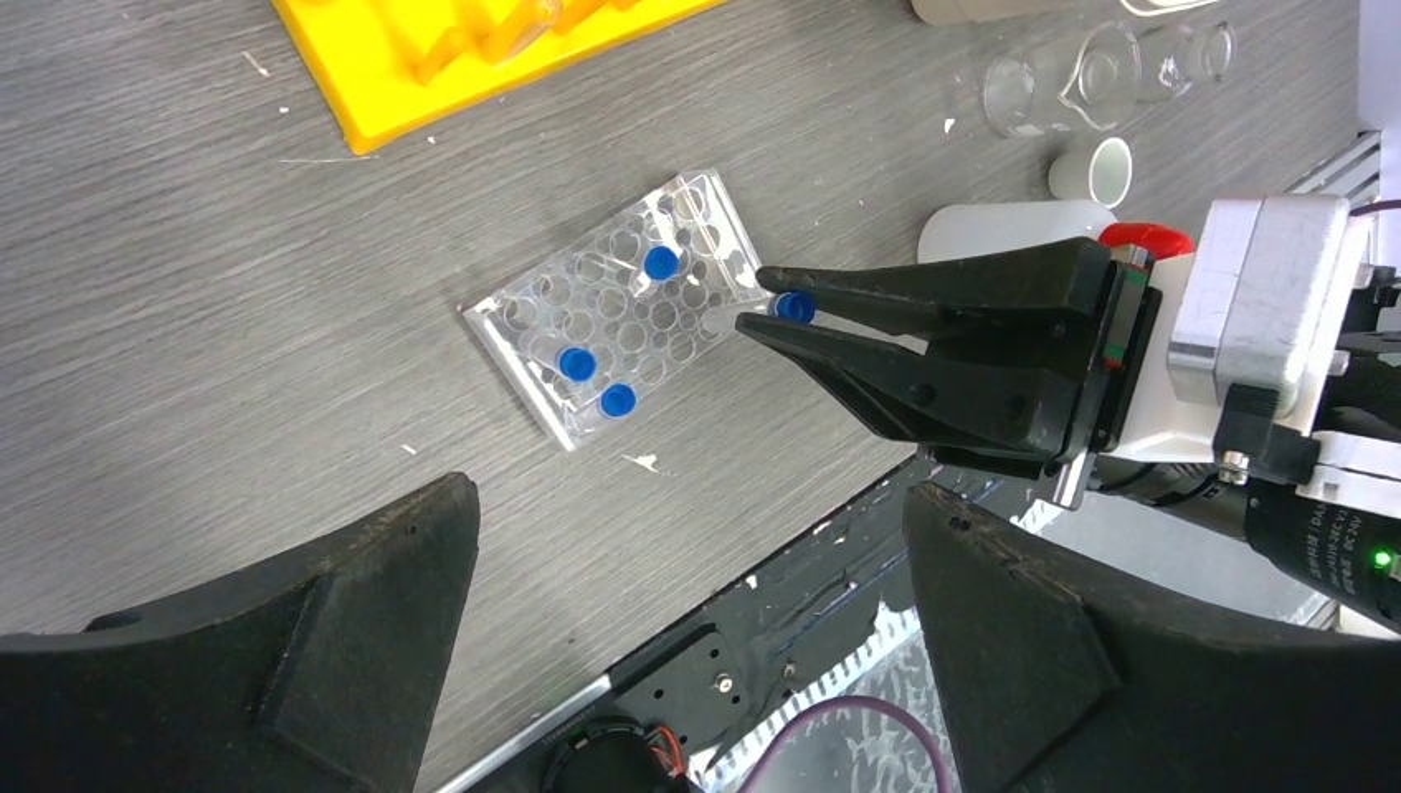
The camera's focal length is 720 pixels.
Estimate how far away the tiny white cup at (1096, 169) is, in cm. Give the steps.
Actual span ≈ 5.2 cm
Edge pixels: (1051, 161), (1130, 176)
Span in the image = √((1130 - 1051)² + (176 - 161)²) = 80 px
Depth = focal length × actual span / span in the image = 720 × 5.2 / 80 = 46.8 cm
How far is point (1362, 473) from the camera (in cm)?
18.8
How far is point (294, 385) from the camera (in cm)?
30.1
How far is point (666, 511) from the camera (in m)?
0.401
